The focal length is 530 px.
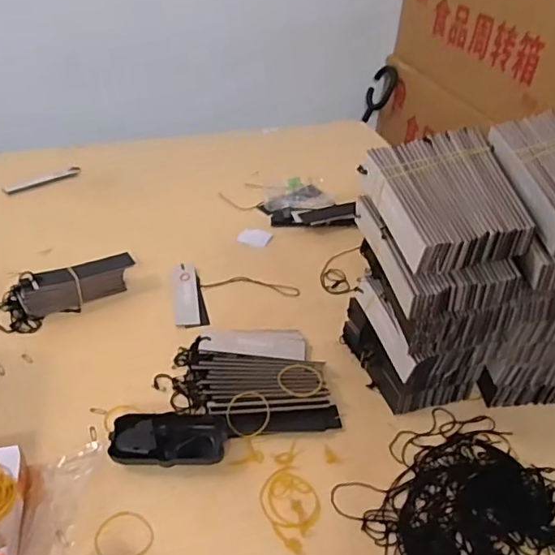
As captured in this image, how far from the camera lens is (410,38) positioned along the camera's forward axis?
58.37 inches

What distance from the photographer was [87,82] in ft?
4.09

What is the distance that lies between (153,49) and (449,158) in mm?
1047

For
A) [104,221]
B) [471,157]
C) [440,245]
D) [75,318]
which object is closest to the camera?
[440,245]

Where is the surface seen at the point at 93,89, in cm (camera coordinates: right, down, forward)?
(-41.9, -41.5, 126.0)

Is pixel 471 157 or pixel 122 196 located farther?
pixel 122 196

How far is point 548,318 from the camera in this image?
490mm

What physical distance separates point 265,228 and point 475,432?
45.0 cm

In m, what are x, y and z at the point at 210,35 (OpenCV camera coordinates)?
(-0.165, -0.583, 1.381)

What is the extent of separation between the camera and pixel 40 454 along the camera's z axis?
508 millimetres

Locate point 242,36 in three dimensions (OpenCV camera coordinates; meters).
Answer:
(-0.089, -0.593, 1.410)

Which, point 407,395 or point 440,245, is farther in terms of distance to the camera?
point 407,395

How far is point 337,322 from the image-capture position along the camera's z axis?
675 millimetres

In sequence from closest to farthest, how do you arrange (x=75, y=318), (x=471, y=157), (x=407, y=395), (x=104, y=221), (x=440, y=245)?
(x=440, y=245)
(x=471, y=157)
(x=407, y=395)
(x=75, y=318)
(x=104, y=221)

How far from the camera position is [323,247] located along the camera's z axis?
809 mm

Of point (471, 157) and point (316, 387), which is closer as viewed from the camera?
point (471, 157)

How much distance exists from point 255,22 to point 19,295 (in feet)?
3.41

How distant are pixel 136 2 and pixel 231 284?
0.87 meters

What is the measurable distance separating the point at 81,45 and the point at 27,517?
1.08 m

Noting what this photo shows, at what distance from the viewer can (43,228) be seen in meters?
0.84

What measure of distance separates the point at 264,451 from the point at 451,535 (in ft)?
0.62

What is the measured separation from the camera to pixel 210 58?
4.571 ft

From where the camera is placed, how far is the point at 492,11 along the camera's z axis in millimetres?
1204
